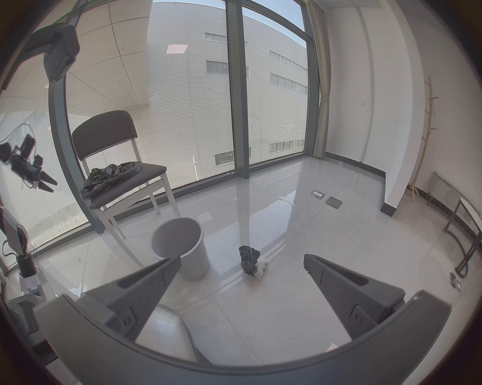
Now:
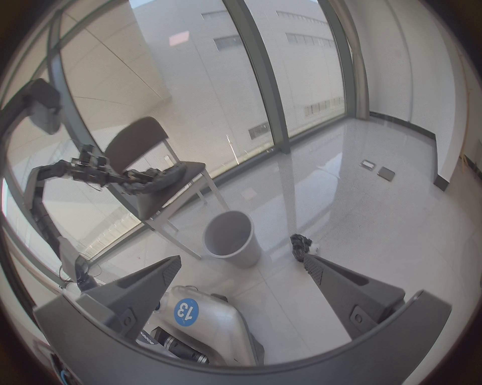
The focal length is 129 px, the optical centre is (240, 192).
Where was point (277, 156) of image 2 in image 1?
[236, 179]
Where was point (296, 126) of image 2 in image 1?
[259, 158]
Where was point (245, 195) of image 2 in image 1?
[200, 210]
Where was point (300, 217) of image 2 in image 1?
[252, 234]
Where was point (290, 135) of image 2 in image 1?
[251, 163]
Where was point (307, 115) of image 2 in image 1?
[270, 148]
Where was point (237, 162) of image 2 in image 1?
[198, 180]
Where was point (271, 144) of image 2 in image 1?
[232, 168]
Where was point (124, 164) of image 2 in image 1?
[87, 151]
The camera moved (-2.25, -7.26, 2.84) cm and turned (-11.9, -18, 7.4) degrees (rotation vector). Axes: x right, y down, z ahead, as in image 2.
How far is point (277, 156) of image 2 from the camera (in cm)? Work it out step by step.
In image 1: (236, 179)
Lens distortion: small
Corrected for the turn = (236, 179) rotated by (11.9, 18, -7.4) degrees = (275, 148)
Parallax in y = 148 - 156 = -8 px, too small to triangulate
Depth by eye ≈ 124.6 cm
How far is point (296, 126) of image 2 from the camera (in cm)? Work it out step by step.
In image 1: (259, 158)
Lens distortion: too large to triangulate
Depth by eye ≈ 130.0 cm
